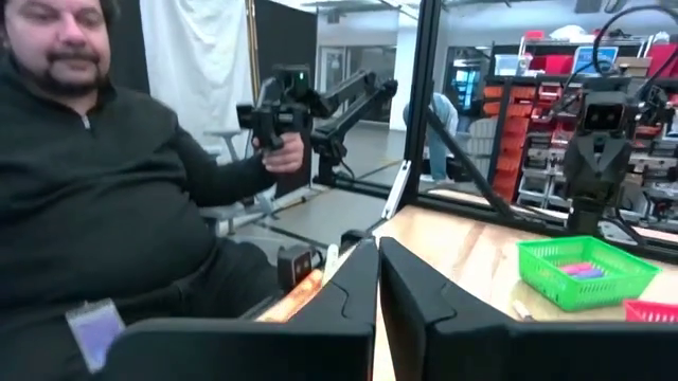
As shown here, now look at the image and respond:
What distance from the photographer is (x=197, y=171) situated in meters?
0.774

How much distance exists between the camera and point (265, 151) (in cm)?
71.0

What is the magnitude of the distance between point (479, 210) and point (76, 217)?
0.768 meters

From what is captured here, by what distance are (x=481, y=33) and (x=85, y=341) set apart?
493.4 centimetres

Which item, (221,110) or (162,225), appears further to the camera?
(221,110)

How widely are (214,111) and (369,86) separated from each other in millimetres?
1593

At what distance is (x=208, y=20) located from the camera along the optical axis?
6.737 ft

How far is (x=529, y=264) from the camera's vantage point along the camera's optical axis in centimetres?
49.8

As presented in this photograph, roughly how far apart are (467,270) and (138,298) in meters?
0.576

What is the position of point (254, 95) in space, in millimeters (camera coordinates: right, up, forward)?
(-605, 678, 2426)

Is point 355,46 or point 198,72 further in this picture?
point 355,46

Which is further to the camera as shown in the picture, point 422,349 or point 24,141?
point 24,141

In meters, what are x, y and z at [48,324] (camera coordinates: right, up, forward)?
(-0.454, -0.206, 0.529)

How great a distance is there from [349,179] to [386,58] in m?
4.083

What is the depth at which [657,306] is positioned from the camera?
0.380 meters

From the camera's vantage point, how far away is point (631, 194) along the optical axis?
5.883 ft

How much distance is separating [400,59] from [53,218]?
4556mm

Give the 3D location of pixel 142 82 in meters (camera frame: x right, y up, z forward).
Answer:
(-1.029, 0.570, 1.773)

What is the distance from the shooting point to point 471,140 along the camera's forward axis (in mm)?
2616

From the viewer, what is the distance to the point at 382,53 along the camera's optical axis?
4585 mm

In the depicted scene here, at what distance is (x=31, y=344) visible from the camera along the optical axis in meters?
0.500

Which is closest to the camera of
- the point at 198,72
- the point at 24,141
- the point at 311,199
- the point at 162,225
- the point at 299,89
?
the point at 24,141

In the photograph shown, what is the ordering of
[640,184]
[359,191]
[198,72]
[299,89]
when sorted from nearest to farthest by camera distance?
[299,89]
[359,191]
[640,184]
[198,72]
